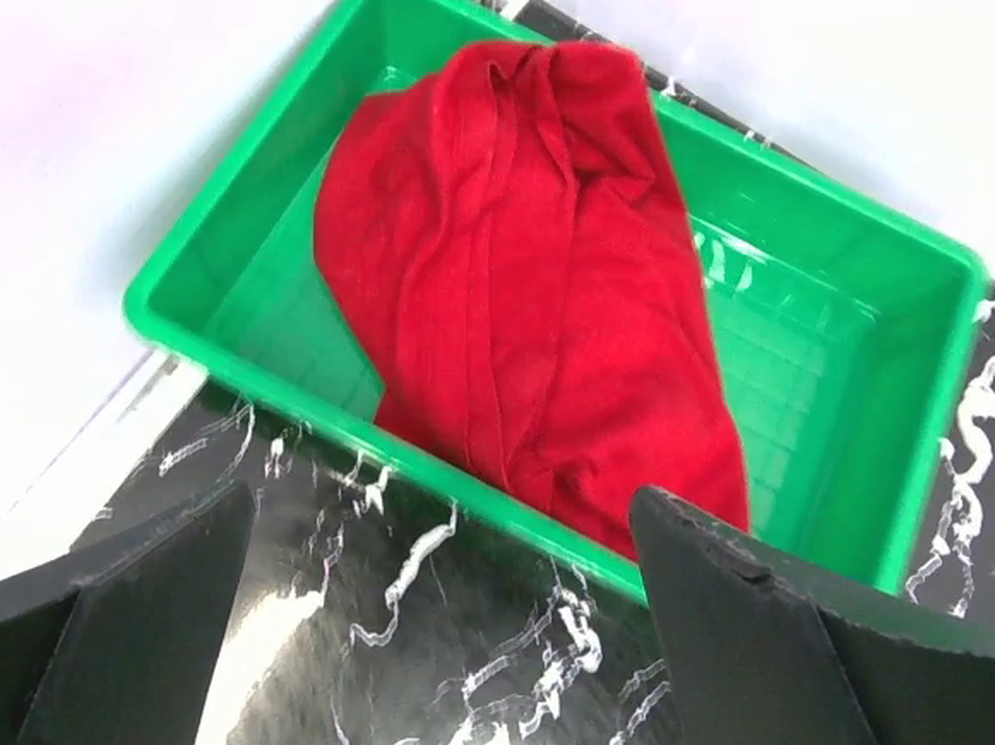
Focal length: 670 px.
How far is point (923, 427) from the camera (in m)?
0.319
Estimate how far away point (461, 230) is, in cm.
35.6
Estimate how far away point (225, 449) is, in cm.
34.9
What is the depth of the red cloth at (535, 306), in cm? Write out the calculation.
Actual size ≈ 19.4 cm
Opposite edges: (367, 352), (697, 262)
Apparent size = sqrt((697 - 367)^2 + (352 - 262)^2) = 342 px
Distance from the camera = focal length * actual size / apparent size = 670 * 19.4 / 342 = 38.0 cm
